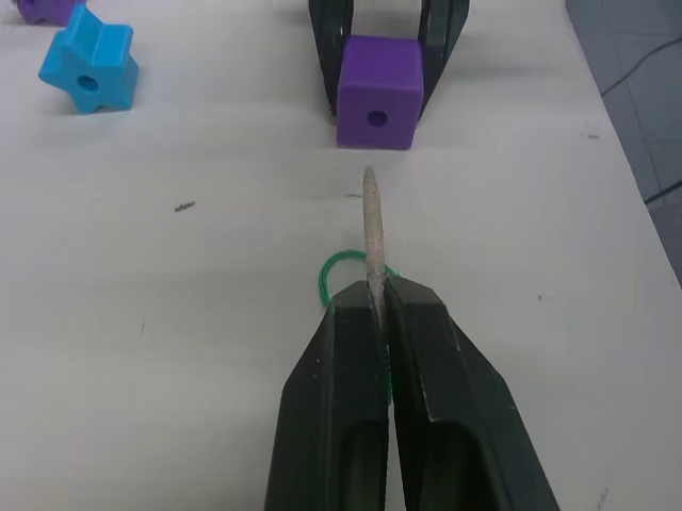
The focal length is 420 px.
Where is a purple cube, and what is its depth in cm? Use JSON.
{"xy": [379, 98], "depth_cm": 14.2}
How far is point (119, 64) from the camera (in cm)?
16.3
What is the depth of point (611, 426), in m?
0.110
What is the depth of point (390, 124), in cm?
15.1
